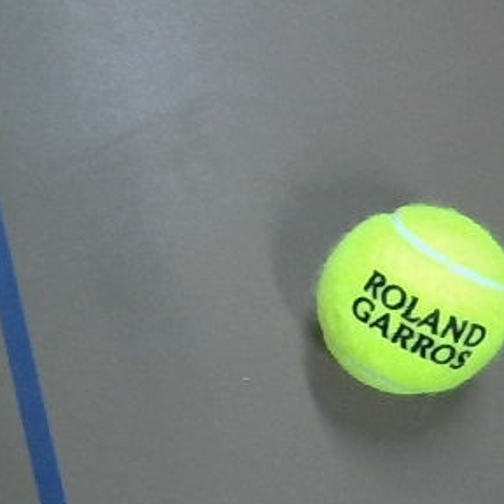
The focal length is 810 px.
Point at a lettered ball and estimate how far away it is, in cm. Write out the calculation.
Location: (413, 296)
Edges: (416, 205), (416, 392)
Size in pixels = 392 - 205 = 187 px
True size ~ 6.6 cm
Distance = focal length * true size / size in pixels = 810 * 6.6 / 187 = 28.6 cm
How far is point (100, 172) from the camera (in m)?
0.337
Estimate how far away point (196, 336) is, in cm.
33.0
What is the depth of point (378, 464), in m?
0.326
